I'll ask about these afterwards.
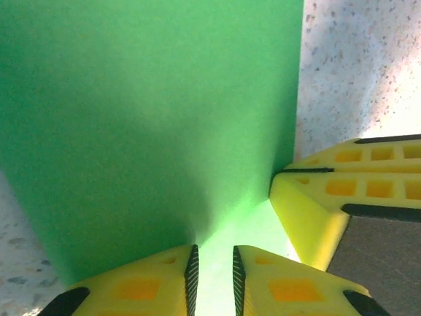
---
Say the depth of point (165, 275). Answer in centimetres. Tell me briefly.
Looks like 7.0 cm.

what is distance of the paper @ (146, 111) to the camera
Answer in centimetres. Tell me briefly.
Estimated at 7.1 cm.

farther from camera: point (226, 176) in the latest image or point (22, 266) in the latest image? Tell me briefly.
point (226, 176) in the latest image

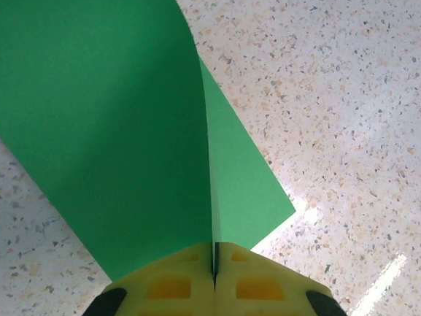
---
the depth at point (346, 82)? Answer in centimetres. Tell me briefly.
The depth is 17.2 cm.

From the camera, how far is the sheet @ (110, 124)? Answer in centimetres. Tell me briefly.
Somewhere near 13.4 cm.

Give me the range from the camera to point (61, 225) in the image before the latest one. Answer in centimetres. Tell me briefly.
6.8 cm from the camera.

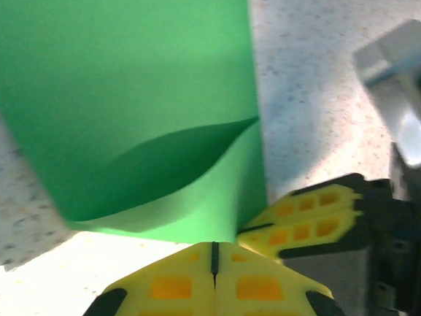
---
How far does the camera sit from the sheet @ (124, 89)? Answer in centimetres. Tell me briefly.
Depth: 9.8 cm.

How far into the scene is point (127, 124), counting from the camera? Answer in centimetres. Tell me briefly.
10.1 cm or so.

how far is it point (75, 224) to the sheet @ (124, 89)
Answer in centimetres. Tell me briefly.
Around 4.9 cm, point to point.

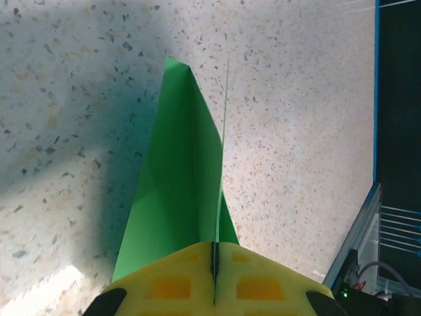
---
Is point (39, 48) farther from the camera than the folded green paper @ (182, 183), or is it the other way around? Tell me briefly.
The folded green paper @ (182, 183) lies farther out.

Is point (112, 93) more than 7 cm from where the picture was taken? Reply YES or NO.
YES

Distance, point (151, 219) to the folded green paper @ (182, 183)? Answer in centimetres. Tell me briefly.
Close to 2.4 cm.

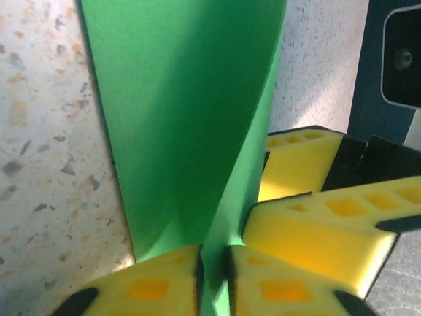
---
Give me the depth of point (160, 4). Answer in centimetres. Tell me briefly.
7.5 cm, roughly.

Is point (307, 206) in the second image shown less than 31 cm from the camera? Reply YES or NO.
YES

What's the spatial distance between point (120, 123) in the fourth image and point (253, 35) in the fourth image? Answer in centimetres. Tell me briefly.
My estimate is 12.9 cm.

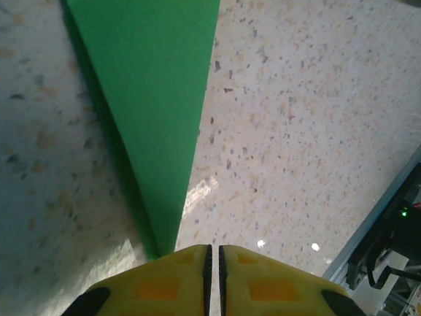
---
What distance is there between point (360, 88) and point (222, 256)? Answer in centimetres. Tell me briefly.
14.9 cm or so.

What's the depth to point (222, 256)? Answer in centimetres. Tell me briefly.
It's about 8.2 cm away.

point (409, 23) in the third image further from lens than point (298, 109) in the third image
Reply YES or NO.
NO

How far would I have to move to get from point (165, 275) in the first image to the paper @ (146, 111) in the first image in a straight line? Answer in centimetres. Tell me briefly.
4.1 cm or so.

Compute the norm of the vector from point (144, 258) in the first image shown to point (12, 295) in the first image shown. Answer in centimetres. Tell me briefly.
Roughly 3.2 cm in a straight line.

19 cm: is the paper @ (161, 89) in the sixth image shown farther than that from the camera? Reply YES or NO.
NO

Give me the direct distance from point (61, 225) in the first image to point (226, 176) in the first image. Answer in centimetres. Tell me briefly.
roughly 5.3 cm

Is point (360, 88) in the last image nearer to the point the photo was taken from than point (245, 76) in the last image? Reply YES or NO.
NO

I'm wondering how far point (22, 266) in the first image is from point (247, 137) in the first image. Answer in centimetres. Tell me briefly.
About 7.4 cm, straight-line.

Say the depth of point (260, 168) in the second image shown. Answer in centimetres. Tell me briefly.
Roughly 15.6 cm from the viewpoint.

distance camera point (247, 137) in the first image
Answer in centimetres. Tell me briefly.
Roughly 9.9 cm from the viewpoint.

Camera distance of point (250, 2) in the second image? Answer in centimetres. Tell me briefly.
Close to 15.6 cm.

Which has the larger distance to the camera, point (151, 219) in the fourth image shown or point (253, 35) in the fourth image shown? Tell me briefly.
Looks like point (253, 35) in the fourth image shown.

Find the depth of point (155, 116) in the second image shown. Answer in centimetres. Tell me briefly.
Point (155, 116) in the second image shown sits about 13.9 cm away.

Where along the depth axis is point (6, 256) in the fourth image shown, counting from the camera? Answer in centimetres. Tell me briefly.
Depth: 10.5 cm.

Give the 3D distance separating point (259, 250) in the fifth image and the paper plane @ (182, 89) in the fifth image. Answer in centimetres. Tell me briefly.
Estimated: 5.6 cm.

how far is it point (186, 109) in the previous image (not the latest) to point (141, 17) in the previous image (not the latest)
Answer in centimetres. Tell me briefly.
Somewhere around 2.9 cm.

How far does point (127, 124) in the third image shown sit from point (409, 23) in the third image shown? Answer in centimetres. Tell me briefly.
approx 10.5 cm

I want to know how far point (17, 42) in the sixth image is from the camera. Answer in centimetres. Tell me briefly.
Its depth is about 5.6 cm.

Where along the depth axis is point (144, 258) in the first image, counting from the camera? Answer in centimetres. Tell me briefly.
7.9 cm, roughly.

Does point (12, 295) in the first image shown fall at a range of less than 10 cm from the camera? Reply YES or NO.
YES

